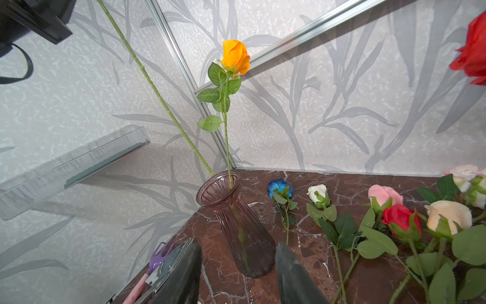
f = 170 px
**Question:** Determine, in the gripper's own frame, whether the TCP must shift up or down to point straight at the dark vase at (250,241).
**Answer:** down

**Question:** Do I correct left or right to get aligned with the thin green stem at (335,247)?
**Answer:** right

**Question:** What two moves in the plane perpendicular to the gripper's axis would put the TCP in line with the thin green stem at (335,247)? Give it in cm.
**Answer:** 20.4 to the right; 23.0 down

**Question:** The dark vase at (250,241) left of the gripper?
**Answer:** no

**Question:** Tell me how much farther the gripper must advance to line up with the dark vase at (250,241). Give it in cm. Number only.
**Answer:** 18.0

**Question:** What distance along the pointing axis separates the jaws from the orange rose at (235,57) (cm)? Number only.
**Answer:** 35.0

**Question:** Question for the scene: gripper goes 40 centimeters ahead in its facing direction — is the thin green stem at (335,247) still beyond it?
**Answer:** no

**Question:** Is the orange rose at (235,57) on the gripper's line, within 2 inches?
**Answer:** no

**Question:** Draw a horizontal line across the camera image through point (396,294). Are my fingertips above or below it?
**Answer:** above

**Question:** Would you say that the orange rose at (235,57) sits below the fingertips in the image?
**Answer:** no

